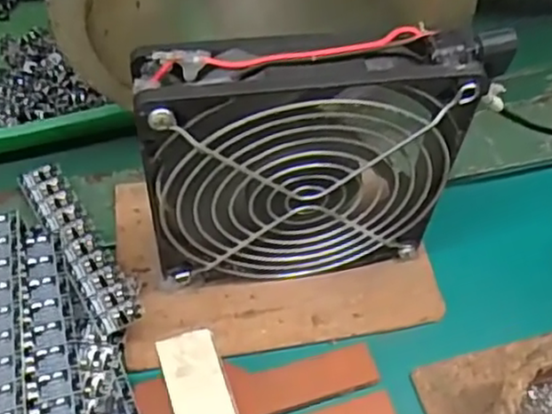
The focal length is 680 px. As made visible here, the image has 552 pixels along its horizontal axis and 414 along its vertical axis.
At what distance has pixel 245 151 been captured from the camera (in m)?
0.241

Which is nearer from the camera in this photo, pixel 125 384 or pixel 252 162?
pixel 252 162

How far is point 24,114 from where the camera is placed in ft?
1.200

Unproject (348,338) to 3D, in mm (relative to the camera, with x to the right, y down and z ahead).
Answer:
(32, 58, 300)

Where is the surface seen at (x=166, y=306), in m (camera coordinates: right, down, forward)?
(-0.049, 0.044, 0.305)

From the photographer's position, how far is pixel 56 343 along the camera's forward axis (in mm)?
277

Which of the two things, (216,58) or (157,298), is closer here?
(216,58)

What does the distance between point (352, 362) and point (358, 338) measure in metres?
0.013

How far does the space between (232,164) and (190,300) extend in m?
0.092

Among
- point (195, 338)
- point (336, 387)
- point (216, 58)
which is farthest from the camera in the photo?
point (336, 387)

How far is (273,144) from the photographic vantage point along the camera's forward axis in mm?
242

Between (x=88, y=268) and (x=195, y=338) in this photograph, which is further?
(x=88, y=268)

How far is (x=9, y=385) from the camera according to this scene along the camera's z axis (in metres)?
0.269

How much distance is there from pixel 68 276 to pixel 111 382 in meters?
0.050

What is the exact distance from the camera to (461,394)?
0.936ft

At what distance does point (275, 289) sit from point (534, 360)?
0.116 m

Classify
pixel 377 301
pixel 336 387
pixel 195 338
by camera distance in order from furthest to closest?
pixel 377 301 > pixel 336 387 > pixel 195 338

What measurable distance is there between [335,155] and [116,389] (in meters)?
0.128

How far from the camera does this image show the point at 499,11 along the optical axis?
1.557 feet

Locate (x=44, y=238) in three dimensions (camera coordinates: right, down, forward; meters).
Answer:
(-0.103, 0.014, 0.308)

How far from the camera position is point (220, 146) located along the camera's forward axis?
235 mm

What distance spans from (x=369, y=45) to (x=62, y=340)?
0.549ft

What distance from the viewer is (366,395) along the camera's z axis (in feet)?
0.918
